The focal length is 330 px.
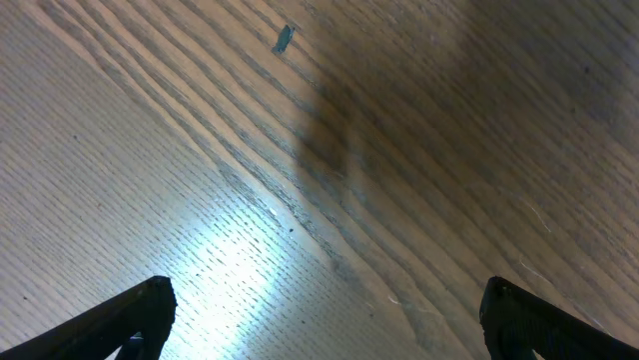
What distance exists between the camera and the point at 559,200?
16.9cm

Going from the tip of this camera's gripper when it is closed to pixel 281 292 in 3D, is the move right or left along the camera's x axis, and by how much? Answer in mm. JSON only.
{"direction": "left", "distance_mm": 22}

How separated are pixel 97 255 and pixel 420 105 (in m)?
0.20

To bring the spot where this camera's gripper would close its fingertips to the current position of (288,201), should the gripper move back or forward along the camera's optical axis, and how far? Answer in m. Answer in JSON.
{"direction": "forward", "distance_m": 0.080}

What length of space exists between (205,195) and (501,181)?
0.16 meters

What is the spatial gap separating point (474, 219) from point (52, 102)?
0.774 feet

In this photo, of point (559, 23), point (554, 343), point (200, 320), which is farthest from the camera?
point (200, 320)

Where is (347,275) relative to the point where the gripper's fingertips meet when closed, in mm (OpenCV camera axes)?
(16, 19, 84)

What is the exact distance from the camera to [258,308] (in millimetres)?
184

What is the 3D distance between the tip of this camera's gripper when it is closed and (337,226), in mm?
82

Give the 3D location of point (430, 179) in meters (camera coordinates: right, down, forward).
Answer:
(0.057, -0.001, 0.170)

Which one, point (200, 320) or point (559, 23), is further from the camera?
point (200, 320)

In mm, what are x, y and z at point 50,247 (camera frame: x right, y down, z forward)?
(-157, 38, 185)

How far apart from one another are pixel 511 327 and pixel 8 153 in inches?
9.75

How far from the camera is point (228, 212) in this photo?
0.18 meters

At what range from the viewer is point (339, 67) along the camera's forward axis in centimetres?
16.4

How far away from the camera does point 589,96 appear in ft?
0.53

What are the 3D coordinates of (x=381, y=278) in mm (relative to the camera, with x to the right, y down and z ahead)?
(33, 54, 179)

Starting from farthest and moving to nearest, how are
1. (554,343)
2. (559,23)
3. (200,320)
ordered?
(200,320), (559,23), (554,343)

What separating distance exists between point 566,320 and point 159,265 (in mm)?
186

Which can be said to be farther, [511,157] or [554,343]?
[511,157]

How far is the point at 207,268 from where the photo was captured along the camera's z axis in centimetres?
18.2

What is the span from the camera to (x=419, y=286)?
17.8 centimetres

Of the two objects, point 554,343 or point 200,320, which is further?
point 200,320

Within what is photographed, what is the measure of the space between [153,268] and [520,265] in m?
0.20

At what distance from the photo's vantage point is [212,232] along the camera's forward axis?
17.9 cm

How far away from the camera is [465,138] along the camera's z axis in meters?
0.17
